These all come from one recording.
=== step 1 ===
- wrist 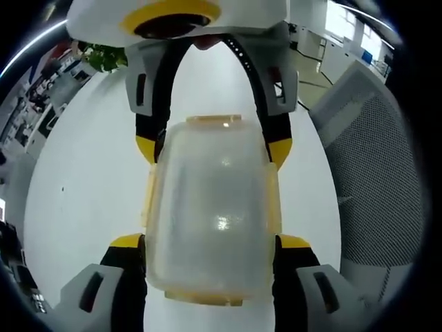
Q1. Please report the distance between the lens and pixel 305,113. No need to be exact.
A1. roughly 0.25m

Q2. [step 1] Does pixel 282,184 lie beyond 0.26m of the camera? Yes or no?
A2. no

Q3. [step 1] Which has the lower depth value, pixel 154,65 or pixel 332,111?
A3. pixel 154,65

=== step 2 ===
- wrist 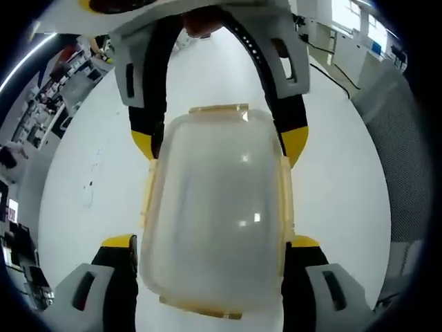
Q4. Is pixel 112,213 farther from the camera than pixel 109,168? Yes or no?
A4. no

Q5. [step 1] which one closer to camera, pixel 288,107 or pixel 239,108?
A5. pixel 288,107

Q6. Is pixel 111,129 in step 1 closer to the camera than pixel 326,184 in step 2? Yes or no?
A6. no

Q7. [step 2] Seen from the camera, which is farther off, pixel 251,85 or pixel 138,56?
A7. pixel 251,85

